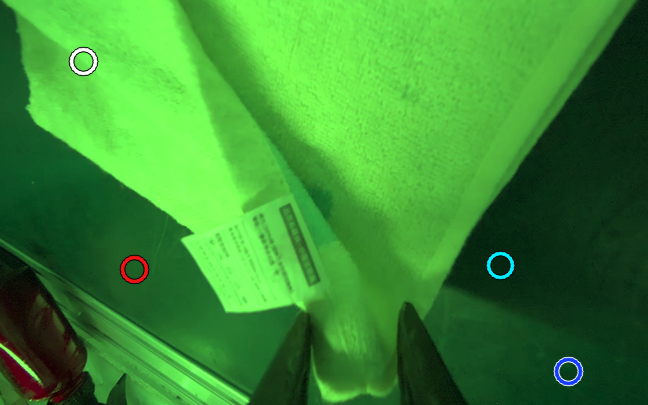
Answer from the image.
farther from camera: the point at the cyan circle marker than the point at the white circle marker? no
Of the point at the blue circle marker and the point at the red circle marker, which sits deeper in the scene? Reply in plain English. The farther one is the point at the red circle marker.
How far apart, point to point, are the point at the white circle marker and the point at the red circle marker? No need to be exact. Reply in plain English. I get 5 inches.
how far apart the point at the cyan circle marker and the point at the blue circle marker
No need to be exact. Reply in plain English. I'd say 2 inches.
